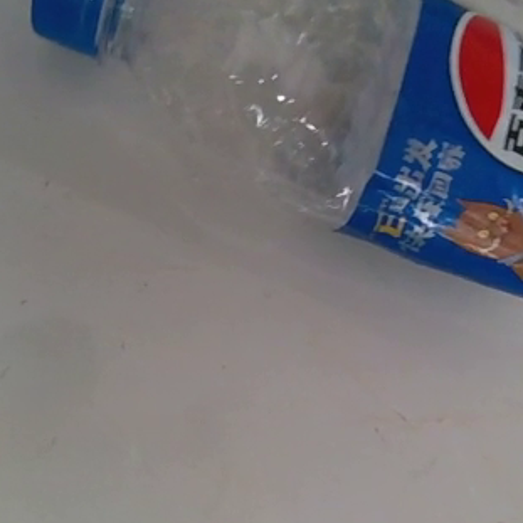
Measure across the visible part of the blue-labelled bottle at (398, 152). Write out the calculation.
Physical span ≈ 6.9 cm
Edge pixels: (356, 235), (470, 12)
Span in pixels = √((470 − 356)² + (235 − 12)²) = 250 px
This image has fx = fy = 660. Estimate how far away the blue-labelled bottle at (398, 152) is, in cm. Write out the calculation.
Depth = focal length × physical span ÷ span in pixels = 660 × 6.9 ÷ 250 = 18.2 cm
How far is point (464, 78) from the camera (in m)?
0.174
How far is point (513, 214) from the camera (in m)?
0.179
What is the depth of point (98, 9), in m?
0.156
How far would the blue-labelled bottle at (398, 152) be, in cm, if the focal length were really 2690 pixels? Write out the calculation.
Depth = focal length × physical span ÷ span in pixels = 2690 × 6.9 ÷ 250 = 74.2 cm
